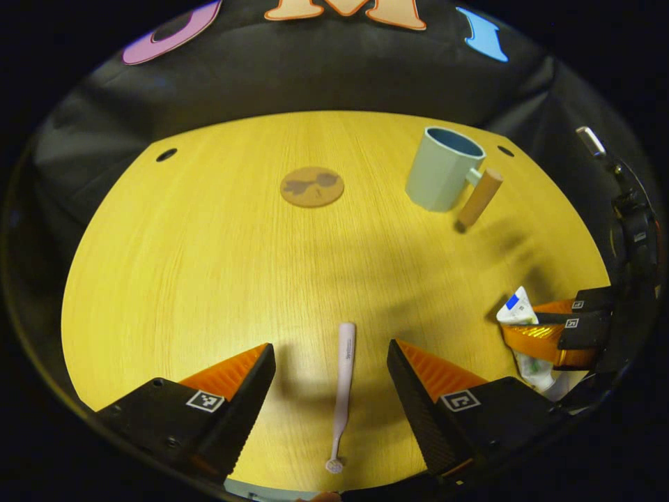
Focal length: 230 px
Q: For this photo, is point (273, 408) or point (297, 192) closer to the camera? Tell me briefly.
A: Of the two, point (273, 408) and point (297, 192), the one nearest the camera is point (273, 408).
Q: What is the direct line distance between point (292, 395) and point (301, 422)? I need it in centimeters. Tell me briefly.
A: The vector from point (292, 395) to point (301, 422) has a length of 3.1 centimetres.
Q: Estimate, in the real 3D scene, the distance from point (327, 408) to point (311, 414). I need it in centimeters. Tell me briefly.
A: Measured in 3D, the distance from point (327, 408) to point (311, 414) is 1.5 centimetres.
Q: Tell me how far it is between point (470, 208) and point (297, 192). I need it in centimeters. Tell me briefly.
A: The Euclidean distance from point (470, 208) to point (297, 192) measures 20.7 centimetres.
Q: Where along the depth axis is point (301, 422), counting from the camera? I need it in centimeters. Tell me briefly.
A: In this image, the depth of point (301, 422) is roughly 13.0 centimetres.
